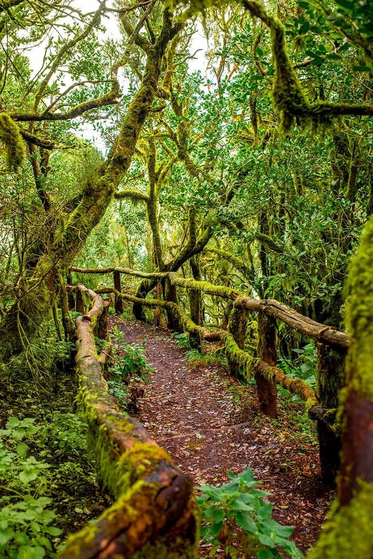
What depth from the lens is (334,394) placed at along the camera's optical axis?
3578 mm

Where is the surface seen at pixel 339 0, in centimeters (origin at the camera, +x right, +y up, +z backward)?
(93, 169, -219)

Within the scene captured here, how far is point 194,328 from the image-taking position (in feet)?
29.7

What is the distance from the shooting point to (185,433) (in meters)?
5.57

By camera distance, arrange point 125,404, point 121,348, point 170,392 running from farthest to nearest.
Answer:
point 121,348 → point 170,392 → point 125,404

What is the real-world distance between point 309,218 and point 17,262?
5.29 m

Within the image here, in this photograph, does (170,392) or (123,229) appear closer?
(170,392)

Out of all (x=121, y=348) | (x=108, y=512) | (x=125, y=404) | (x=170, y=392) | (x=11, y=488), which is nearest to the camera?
(x=108, y=512)

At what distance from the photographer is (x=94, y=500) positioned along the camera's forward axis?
3.21 metres

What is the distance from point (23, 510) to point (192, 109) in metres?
10.1

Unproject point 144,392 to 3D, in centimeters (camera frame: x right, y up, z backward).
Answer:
(-81, -221, -711)

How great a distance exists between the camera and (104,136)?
26.7 ft

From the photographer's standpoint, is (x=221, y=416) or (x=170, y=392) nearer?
(x=221, y=416)

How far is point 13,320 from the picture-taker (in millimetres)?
5273

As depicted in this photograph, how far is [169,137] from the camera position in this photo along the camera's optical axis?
12062 mm

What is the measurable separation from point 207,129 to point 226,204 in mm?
2861

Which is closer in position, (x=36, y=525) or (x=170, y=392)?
(x=36, y=525)

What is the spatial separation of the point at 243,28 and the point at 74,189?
5.01 m

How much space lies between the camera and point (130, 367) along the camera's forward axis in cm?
699

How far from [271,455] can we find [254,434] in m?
0.51

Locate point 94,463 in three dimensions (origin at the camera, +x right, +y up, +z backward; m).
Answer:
(-0.94, -1.87, -3.68)

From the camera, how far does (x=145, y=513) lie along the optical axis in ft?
4.06

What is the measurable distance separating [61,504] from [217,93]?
362 inches
